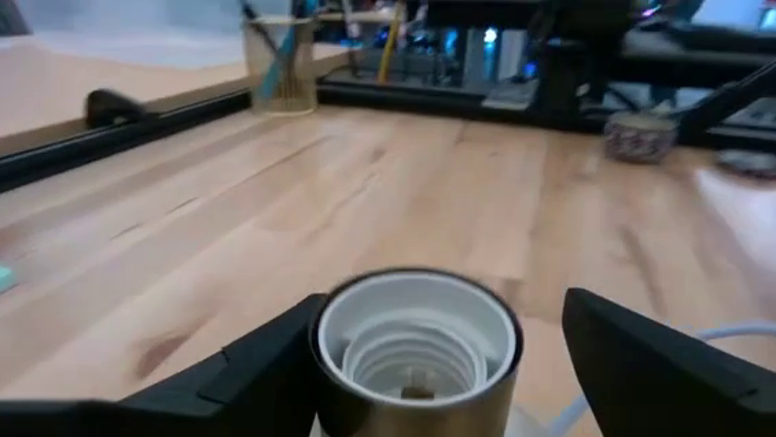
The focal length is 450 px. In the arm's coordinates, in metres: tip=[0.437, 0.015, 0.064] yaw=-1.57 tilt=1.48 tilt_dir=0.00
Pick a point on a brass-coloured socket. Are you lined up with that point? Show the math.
Brass-coloured socket: at (414, 366)
Spot straight below the gripper: (451, 316)
Gap right in the picture ≈ -0.010 m
Gap up in the picture ≈ -0.014 m
Picture right, in the arm's axes = (cos(yaw), sin(yaw)) = (cos(-1.57), sin(-1.57)) = (0.001, -1.000)
Picture up, in the arm's axes = (-sin(yaw), cos(yaw)) = (1.000, 0.001)
Move = gap right × picture right + gap up × picture up = -0.010 × (0.001, -1.000) + (-0.014) × (1.000, 0.001) = (-0.014, 0.010) m
Goal = tip + move = (0.437, 0.015) + (-0.014, 0.010) = (0.423, 0.025) m
Distance to move = √((-0.014)² + 0.010²) = 0.017 m
Lined up (within 0.02 m)? 0.017 < 0.02, so yes
